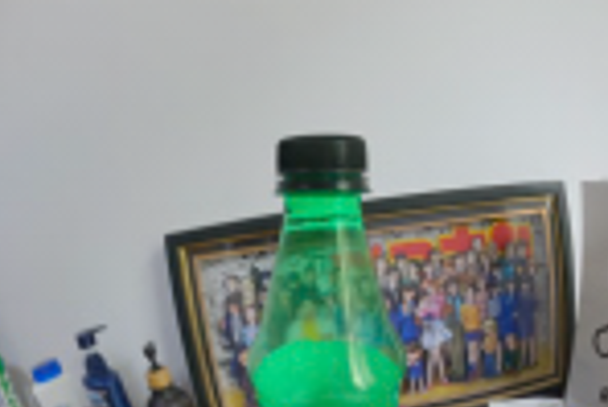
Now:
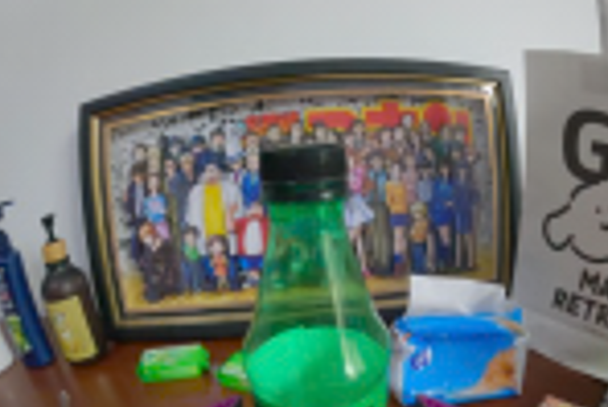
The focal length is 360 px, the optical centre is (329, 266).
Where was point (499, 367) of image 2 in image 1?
out of view
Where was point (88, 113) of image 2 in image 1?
[174, 244]
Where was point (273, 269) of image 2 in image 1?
moved
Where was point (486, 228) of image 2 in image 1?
[545, 330]
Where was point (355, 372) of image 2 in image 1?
moved
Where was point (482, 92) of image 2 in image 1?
[541, 206]
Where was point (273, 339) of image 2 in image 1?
moved
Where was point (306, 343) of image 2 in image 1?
moved
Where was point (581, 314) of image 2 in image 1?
out of view
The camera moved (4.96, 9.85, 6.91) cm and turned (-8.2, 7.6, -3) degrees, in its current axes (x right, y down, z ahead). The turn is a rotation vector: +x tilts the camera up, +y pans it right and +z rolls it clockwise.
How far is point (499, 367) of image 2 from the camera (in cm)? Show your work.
In image 1: out of view, so can't triangulate
Depth by eye ≈ 32.3 cm
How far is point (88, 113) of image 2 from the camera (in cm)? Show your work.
In image 1: (174, 244)
Lens distortion: too large to triangulate
Depth by eye ≈ 38.0 cm
